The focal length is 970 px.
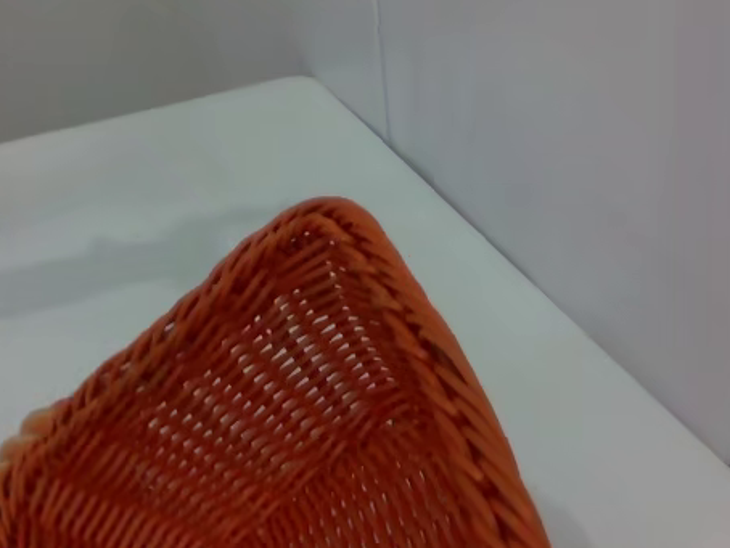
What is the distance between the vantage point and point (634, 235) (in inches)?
19.56

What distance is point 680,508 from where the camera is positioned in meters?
0.452

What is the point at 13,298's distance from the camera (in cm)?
64.4

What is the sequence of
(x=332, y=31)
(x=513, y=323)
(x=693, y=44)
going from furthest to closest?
(x=332, y=31) > (x=513, y=323) > (x=693, y=44)

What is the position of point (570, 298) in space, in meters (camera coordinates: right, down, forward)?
(0.122, 0.014, 0.581)

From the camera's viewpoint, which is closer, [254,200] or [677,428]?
[677,428]

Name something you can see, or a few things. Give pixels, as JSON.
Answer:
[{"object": "basket", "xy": [283, 470]}]

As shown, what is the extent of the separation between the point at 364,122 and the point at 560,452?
0.416 m

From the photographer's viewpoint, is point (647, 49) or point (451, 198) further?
point (451, 198)

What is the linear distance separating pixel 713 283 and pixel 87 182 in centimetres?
50.6

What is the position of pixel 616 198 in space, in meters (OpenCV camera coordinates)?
(0.127, -0.038, 0.501)

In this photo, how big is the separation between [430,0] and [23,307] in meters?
0.328

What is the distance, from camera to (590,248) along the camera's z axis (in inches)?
21.32

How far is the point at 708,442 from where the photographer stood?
0.482 m

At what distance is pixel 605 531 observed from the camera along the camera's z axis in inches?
17.57

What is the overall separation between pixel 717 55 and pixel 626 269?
145 millimetres

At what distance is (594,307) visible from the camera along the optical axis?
558 mm

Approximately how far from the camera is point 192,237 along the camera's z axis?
690mm
